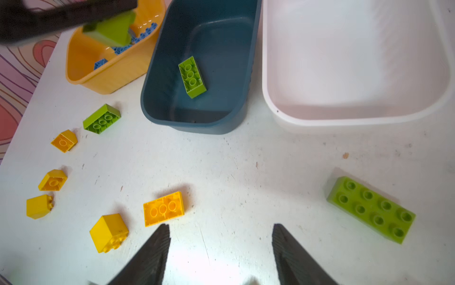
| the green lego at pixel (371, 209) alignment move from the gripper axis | right by 6 inches, down by 2 inches |
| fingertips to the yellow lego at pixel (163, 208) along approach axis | 4 inches |
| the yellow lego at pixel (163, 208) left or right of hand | left |
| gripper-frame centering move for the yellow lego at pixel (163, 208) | left by 3 inches, down by 4 inches |
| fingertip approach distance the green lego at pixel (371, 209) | 2 inches |
